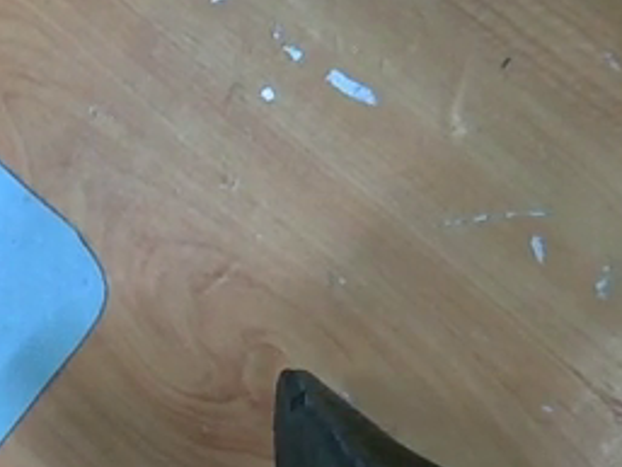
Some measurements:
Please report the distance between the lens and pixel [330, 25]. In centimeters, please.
15.6
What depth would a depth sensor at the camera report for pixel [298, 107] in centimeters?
15.7
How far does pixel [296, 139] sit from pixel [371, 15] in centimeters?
2.3
